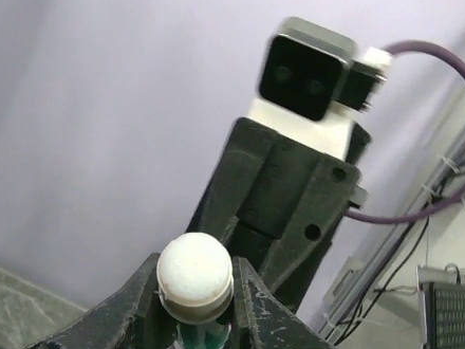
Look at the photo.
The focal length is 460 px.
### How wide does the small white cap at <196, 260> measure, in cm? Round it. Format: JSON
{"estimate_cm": 2}

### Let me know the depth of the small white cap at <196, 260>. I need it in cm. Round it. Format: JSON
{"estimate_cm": 11}

